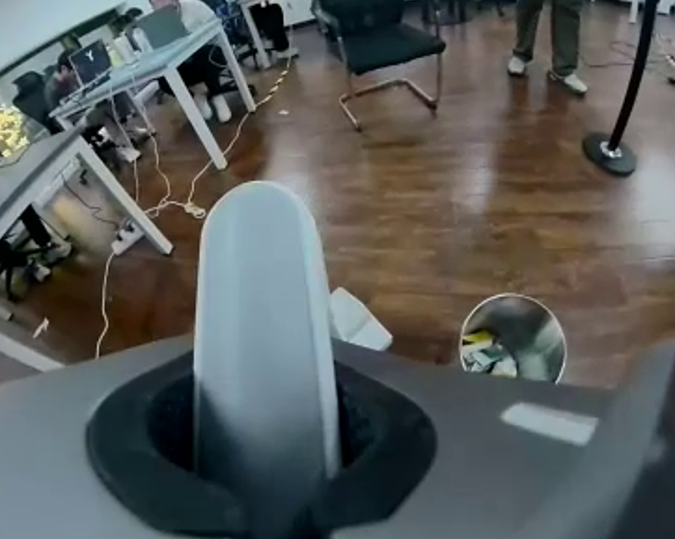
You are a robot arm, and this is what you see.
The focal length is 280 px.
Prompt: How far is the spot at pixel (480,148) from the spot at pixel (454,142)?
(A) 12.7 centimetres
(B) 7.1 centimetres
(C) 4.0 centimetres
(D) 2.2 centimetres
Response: A

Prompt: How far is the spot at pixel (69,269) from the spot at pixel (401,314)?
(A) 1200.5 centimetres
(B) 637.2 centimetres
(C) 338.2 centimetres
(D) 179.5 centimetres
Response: D

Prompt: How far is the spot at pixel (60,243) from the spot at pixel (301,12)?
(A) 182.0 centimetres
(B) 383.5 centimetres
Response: B

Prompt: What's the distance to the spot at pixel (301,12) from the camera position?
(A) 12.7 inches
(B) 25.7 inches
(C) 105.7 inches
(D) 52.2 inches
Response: C

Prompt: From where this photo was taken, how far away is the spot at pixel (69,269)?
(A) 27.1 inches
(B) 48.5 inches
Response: B

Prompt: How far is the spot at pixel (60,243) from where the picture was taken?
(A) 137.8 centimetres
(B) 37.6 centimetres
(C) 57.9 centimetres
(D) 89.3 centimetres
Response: A

